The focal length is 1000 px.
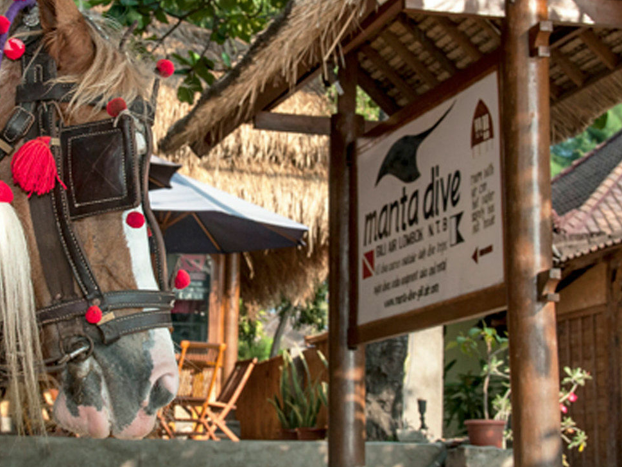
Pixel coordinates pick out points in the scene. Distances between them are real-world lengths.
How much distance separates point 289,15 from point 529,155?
130 cm

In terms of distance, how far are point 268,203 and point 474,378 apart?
9.71 feet

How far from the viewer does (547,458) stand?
4.39m

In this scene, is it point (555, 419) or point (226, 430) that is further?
point (226, 430)

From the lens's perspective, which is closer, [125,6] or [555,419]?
[555,419]

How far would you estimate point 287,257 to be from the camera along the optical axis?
39.4ft

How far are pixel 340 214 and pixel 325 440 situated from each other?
1833 mm

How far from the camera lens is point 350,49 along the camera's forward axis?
6.54m

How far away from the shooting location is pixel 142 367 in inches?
73.7

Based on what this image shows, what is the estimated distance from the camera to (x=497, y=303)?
4826 mm

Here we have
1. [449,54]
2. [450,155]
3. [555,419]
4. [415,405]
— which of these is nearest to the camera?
[555,419]

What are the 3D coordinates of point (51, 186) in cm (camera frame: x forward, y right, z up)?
(188, -50, 9)

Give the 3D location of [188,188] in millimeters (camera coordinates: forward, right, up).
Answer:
(8610, -1062, 389)

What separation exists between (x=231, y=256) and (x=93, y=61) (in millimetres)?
9715

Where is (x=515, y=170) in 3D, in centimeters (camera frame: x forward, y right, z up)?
(472, 93, 29)

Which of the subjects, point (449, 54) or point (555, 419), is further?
point (449, 54)

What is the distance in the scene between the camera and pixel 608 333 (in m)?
11.4

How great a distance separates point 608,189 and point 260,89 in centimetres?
723

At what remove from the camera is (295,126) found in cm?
653

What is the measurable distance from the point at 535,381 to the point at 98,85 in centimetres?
303

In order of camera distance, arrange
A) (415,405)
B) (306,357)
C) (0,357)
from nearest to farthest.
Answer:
(0,357) < (415,405) < (306,357)

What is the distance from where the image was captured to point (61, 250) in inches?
75.6

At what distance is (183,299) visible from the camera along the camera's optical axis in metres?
11.7
